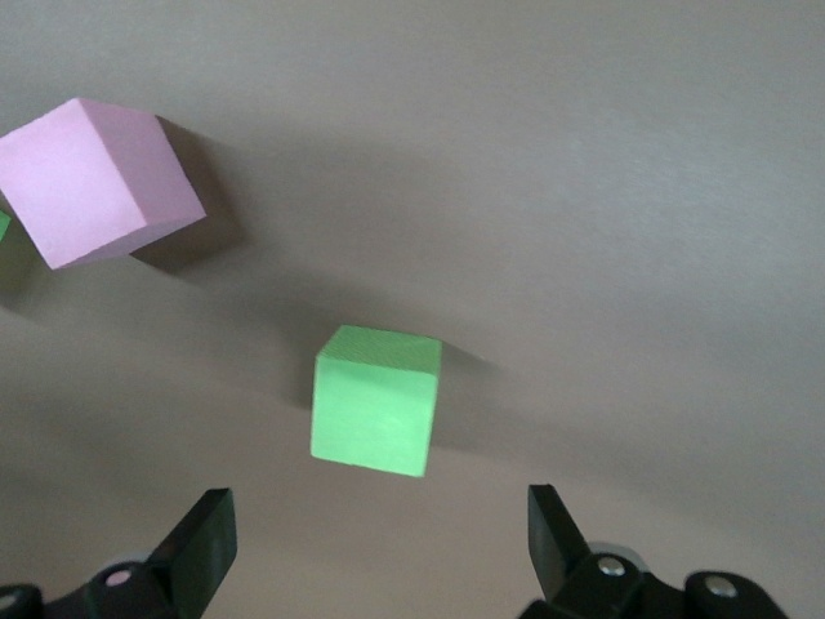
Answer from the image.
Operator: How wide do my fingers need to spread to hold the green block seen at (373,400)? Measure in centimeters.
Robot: 6.2 centimeters
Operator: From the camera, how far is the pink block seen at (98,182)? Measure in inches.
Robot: 9.2 inches
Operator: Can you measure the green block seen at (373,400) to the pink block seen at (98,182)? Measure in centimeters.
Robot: 16.7 centimeters
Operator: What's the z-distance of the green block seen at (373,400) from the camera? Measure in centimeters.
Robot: 25.1 centimeters
